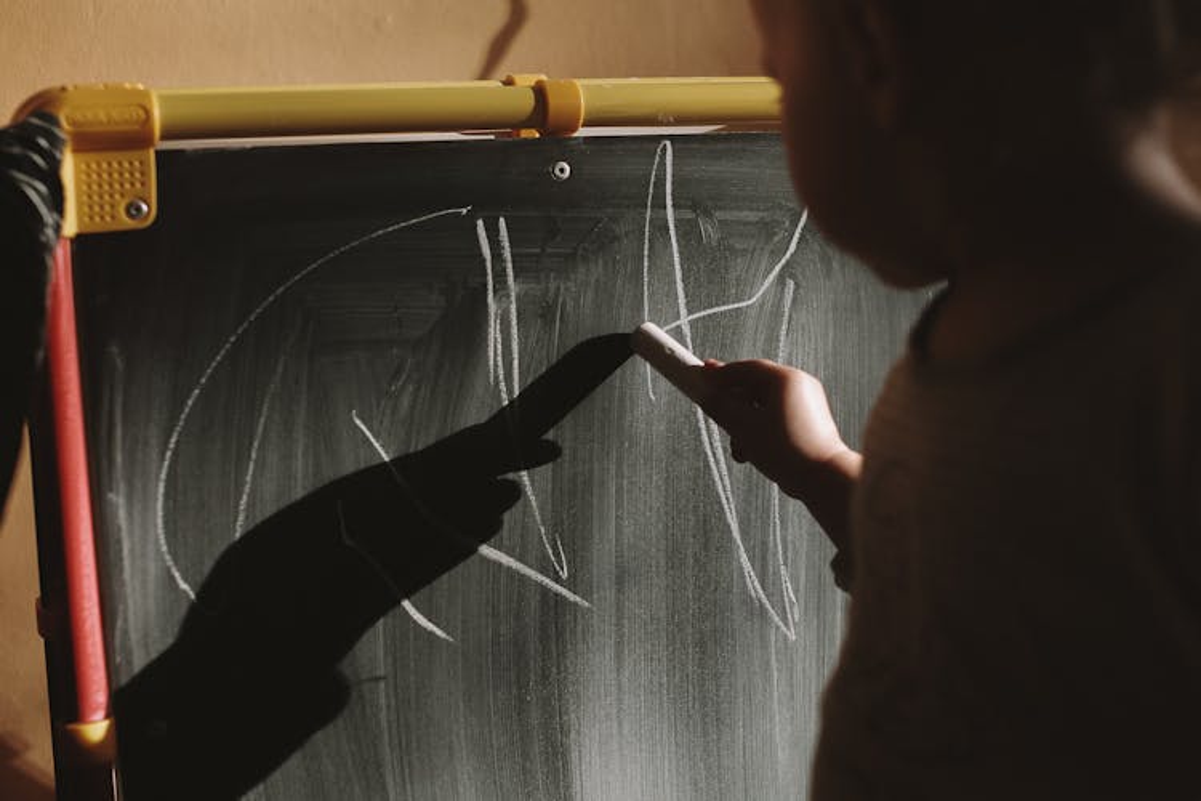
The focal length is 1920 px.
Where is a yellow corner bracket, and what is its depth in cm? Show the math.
Location: (104, 154)
Edge pixels: (93, 85), (117, 229)
Size in the image = √((117 - 93)² + (229 - 85)²) = 146 px
Physical size ≈ 7.6 cm
Depth = focal length · physical size / size in the image = 1920 · 7.6 / 146 = 99.9 cm
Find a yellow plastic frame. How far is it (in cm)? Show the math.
Location: (349, 108)
Edge pixels: (16, 114), (779, 88)
Size in the image = √((779 - 16)² + (114 - 88)²) = 763 px
Physical size ≈ 40.9 cm
Depth = focal length · physical size / size in the image = 1920 · 40.9 / 763 = 102.9 cm
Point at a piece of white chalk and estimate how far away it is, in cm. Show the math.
Location: (670, 359)
Edge pixels: (634, 329), (706, 394)
Size in the image = √((706 - 634)² + (394 - 329)²) = 97 px
Physical size ≈ 5.4 cm
Depth = focal length · physical size / size in the image = 1920 · 5.4 / 97 = 106.9 cm
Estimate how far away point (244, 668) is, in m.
1.060
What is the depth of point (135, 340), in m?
1.022
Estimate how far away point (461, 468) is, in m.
1.082
